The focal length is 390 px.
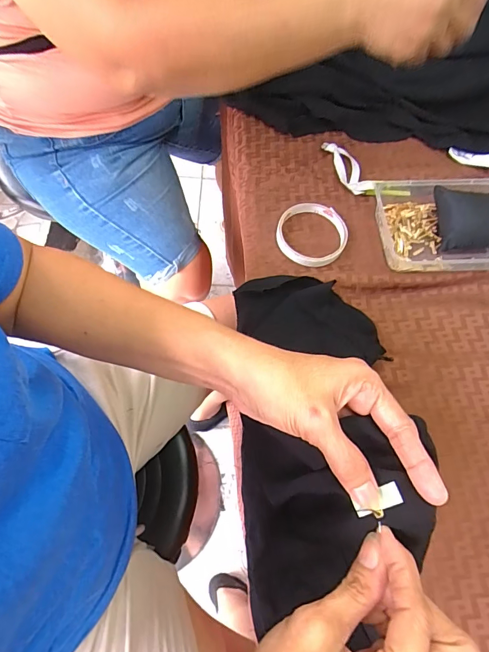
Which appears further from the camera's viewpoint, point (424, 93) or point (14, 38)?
point (424, 93)

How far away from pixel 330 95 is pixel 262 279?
312 mm

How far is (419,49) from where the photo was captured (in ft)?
1.191

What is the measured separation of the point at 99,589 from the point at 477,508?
0.380 metres

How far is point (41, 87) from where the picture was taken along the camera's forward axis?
21.63 inches

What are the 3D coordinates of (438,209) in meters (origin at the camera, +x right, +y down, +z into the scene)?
(0.241, -0.145, 0.484)

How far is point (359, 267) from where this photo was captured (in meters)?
0.464

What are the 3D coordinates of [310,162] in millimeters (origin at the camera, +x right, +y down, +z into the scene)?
(88, -220, 521)

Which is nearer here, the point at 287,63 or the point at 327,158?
the point at 287,63

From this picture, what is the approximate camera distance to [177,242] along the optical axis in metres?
0.691

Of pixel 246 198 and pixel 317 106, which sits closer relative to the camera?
pixel 246 198

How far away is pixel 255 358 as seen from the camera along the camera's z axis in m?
0.246

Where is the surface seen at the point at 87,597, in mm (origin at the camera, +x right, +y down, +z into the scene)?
(-145, 251, 354)

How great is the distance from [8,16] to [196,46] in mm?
286

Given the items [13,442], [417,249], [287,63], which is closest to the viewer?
[13,442]

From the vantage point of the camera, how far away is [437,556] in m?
0.368

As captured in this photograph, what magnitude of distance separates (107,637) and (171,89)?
566mm

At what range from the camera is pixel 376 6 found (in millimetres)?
343

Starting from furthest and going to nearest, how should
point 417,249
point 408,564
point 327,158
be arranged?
point 327,158, point 417,249, point 408,564

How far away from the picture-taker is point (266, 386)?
237 mm

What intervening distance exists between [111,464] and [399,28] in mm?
505

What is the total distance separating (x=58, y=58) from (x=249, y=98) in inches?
10.28

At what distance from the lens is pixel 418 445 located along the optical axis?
0.768 ft
